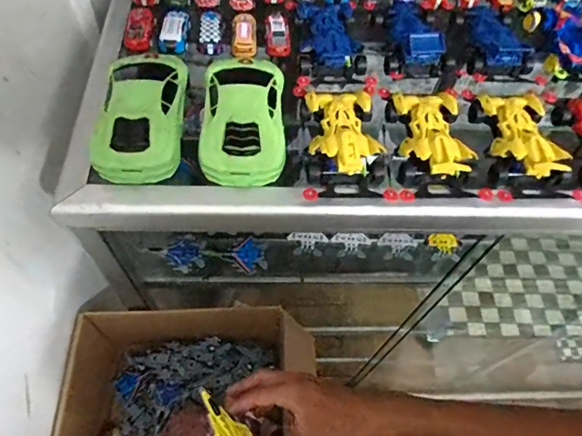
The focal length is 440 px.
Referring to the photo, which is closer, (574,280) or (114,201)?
(114,201)

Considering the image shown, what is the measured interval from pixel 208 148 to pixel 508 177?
29.0cm

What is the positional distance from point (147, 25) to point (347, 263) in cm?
40.9

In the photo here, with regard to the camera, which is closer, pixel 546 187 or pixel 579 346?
pixel 546 187

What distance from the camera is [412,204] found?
415 mm

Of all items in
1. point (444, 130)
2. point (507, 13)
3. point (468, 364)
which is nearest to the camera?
point (444, 130)

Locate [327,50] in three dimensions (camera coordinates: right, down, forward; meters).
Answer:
(0.040, -0.183, 0.486)

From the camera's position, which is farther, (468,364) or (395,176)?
(468,364)

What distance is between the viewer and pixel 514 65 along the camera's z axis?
0.510m

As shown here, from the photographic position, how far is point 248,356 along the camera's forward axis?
2.353ft

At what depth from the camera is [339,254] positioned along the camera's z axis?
656 mm

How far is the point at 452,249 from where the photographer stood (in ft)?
2.144

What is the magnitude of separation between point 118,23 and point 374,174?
14.28 inches

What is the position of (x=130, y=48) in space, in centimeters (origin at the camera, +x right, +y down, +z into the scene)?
(-18.0, -19.0, 49.7)

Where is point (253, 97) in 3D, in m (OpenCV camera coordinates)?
(-0.036, -0.117, 0.430)

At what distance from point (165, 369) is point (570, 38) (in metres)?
0.695

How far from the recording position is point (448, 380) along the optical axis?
1264 millimetres

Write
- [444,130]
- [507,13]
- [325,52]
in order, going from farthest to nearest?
[507,13]
[325,52]
[444,130]

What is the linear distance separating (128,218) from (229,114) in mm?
135

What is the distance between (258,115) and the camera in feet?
1.376

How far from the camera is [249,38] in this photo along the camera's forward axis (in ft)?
1.666

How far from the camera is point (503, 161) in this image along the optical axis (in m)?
0.433

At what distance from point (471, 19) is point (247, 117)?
1.075ft
